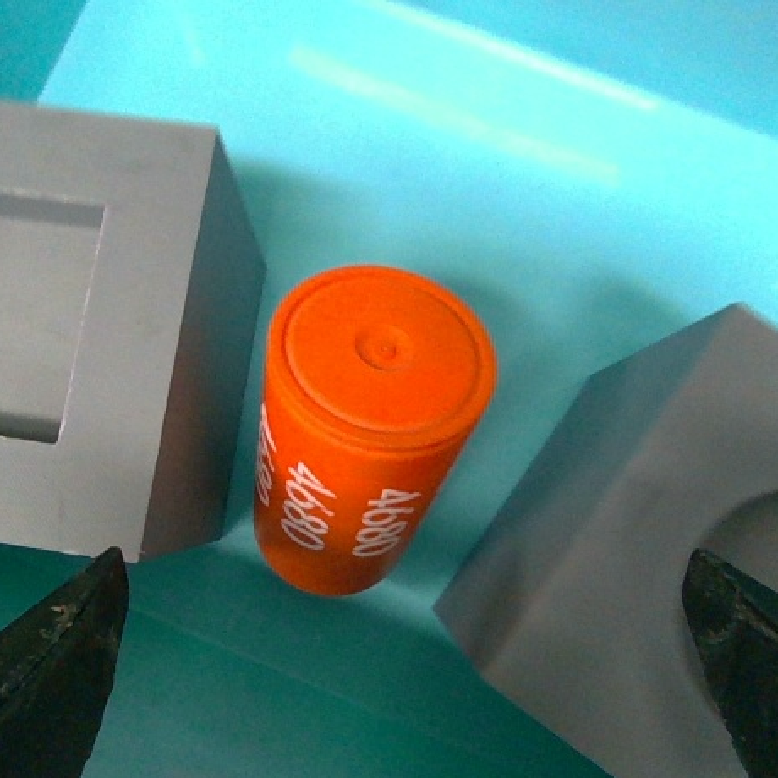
(1) In standard pixel coordinates, does the orange cylinder at (381, 362) have a larger x-coordinate than the square-recess cube at (27, 283)?
Solution: yes
(2) Going by the picture, should the square-recess cube at (27, 283) be shifted right or left to make it less off-centre?
Solution: right
